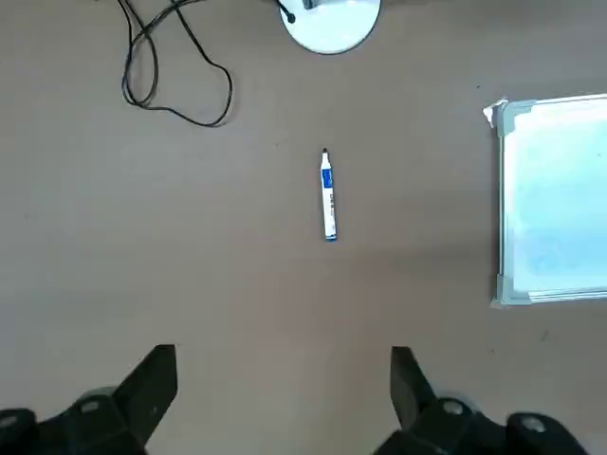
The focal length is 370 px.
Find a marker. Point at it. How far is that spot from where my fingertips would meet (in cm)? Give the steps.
Where the fingertips would meet: pixel (285, 352), depth: about 15.6 cm
Marker: pixel (325, 166), depth: about 53.6 cm
Forward = object depth - fingertip depth = 53.6 - 15.6 = 38.0 cm
Right of the fingertips: about 3.8 cm
Down from the fingertips: about -14.7 cm
Straight-line distance = sqrt(forward^2 + right^2 + down^2) = sqrt(38.0^2 + 3.8^2 + (-14.7)^2) = 40.9 cm
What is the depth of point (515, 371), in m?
0.58
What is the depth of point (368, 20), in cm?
50.2
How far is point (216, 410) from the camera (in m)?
0.62
